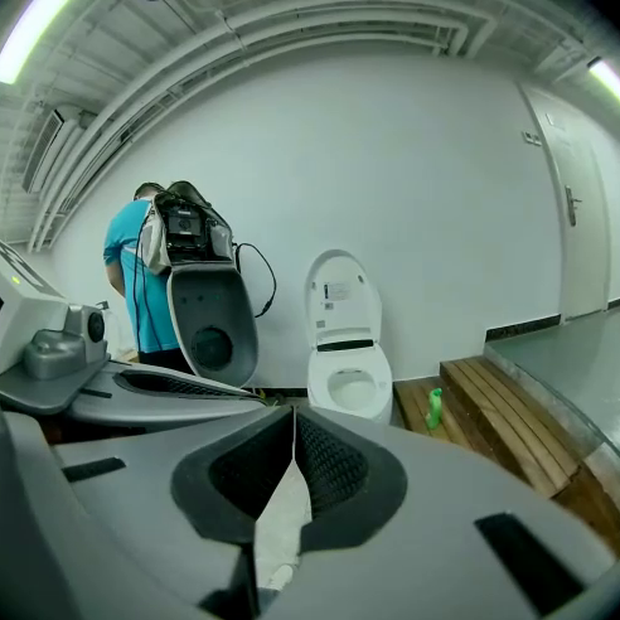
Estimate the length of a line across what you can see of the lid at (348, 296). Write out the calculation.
Actual size ≈ 39.2 cm
Edge pixels: (306, 300), (377, 294)
Size in the image = √((377 − 306)² + (300 − 294)²) = 71 px
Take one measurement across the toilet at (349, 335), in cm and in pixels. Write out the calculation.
Actual size ≈ 37.6 cm
Edge pixels: (308, 337), (378, 335)
Size in the image = √((378 − 308)² + (337 − 335)²) = 70 px
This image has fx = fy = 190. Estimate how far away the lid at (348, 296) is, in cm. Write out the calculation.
Depth = focal length × actual size ÷ size in the image = 190 × 39.2 ÷ 71 = 104.9 cm
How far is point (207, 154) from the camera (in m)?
0.977
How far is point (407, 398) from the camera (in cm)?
99.2
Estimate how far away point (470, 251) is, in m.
0.863
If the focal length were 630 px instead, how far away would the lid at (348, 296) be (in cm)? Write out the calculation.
Depth = focal length × actual size ÷ size in the image = 630 × 39.2 ÷ 71 = 347.8 cm
